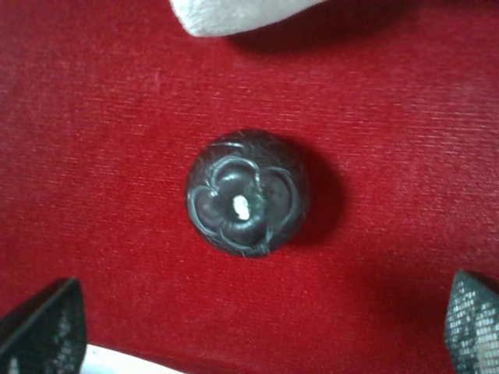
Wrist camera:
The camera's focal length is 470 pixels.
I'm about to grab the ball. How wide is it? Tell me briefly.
The span of the ball from edge to edge is 5.6 centimetres.
